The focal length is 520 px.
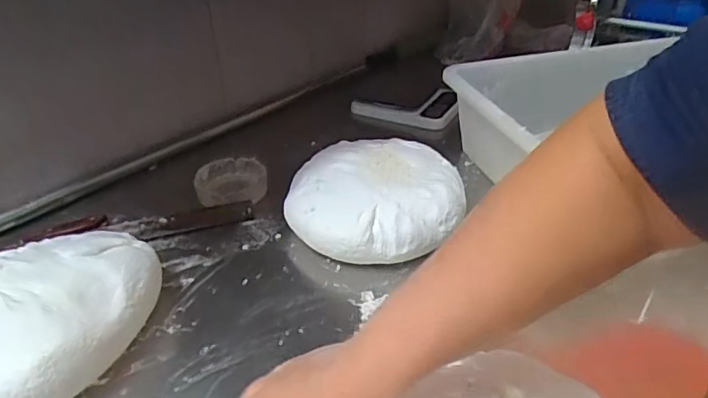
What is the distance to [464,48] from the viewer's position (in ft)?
4.202

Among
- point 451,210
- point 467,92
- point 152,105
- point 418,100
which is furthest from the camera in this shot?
point 418,100

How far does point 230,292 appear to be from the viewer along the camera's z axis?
1.996 ft

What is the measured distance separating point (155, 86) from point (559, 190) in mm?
857

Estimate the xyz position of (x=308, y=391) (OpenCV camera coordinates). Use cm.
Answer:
(-2.6, 11.2, 30.0)

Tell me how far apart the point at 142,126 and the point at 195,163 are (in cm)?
23.4

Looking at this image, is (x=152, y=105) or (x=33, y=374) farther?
(x=152, y=105)

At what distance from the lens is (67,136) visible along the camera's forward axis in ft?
3.239

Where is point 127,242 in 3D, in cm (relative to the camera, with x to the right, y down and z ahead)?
(-25.2, 4.8, 57.6)

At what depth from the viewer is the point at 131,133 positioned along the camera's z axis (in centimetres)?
103.7

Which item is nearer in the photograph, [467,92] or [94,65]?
[467,92]

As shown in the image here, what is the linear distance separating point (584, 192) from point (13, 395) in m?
0.467

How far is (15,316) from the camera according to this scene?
46.1cm

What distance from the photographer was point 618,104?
286mm

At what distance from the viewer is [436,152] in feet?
2.512

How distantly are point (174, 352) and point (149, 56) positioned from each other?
592mm

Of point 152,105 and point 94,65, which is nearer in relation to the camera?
point 94,65

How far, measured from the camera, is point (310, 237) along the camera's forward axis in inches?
25.25

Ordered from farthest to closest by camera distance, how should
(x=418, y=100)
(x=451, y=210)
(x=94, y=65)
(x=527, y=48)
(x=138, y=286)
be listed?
(x=527, y=48)
(x=418, y=100)
(x=94, y=65)
(x=451, y=210)
(x=138, y=286)

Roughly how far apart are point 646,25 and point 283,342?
108.8 centimetres

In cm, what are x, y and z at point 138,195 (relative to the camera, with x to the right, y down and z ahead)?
(-34.5, -0.5, 82.7)

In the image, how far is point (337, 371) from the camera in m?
0.296

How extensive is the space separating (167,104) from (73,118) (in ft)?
0.556
